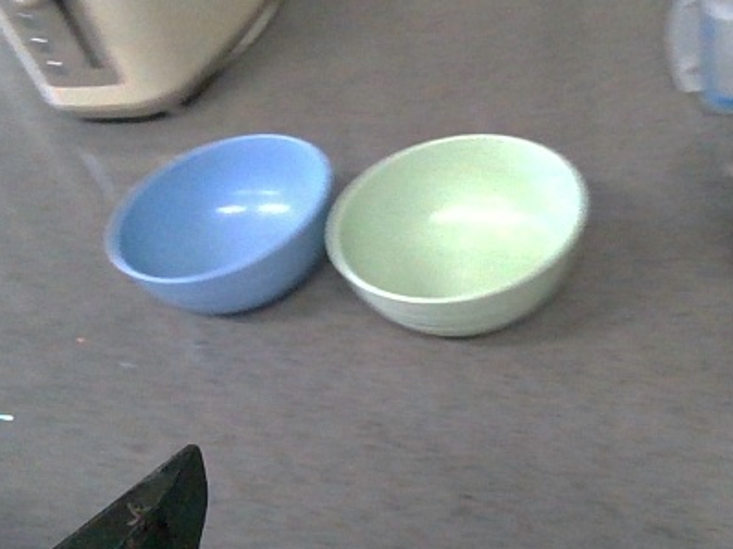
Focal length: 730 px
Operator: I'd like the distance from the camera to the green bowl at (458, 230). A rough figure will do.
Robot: Maybe 42 cm.
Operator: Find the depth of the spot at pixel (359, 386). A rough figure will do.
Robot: It's roughly 39 cm from the lens.
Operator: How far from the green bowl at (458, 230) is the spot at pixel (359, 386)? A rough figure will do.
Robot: Roughly 11 cm.
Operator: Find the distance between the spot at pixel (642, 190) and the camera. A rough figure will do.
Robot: 41 cm from the camera.
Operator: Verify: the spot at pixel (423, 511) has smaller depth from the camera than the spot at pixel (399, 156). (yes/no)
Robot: Yes
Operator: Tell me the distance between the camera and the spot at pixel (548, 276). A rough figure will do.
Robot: Looks like 35 cm.
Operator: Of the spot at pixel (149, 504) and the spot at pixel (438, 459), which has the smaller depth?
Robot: It's the spot at pixel (149, 504).
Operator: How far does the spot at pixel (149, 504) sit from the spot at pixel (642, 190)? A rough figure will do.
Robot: Around 38 cm, point to point.
